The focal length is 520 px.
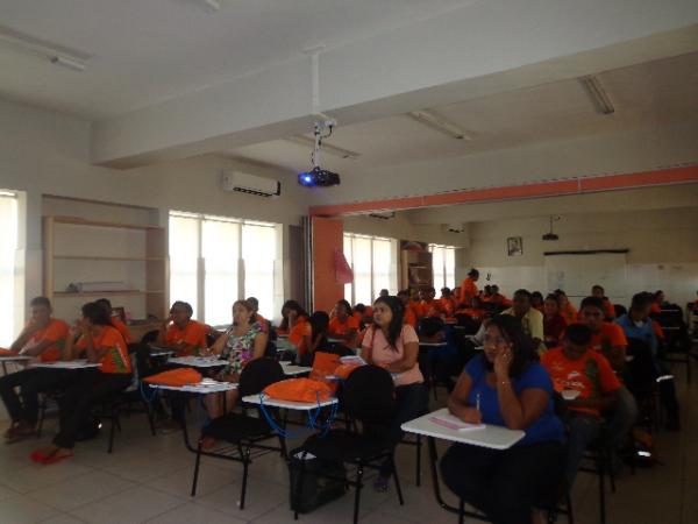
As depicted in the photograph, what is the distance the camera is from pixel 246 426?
337cm

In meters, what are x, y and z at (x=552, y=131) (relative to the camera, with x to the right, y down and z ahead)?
(2.51, -1.62, 6.43)

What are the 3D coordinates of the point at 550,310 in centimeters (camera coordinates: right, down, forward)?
(240, 57, 619)

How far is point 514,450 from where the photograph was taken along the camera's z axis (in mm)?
2434

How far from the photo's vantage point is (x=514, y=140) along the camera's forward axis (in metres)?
6.83

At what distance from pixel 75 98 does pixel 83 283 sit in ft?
6.68

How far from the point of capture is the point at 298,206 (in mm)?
9016

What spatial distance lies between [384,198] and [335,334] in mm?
2847

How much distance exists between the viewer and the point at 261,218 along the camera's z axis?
327 inches

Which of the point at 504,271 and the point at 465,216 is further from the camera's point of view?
the point at 504,271

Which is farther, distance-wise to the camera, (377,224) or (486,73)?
(377,224)

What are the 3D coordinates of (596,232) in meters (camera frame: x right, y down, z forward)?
(6.44, -0.77, 13.55)

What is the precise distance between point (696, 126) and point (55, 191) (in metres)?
7.32

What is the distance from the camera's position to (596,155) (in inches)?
262

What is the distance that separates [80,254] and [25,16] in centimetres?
305

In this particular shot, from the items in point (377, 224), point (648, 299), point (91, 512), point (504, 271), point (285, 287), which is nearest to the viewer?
point (91, 512)

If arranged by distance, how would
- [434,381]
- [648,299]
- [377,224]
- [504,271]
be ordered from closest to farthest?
[648,299]
[434,381]
[377,224]
[504,271]

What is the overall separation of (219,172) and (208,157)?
0.27 metres

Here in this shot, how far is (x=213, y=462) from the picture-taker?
398 cm

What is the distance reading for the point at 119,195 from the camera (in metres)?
6.28

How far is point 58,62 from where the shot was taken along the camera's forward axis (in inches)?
168

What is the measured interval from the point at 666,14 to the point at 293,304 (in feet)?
15.8

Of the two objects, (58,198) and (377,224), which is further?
(377,224)
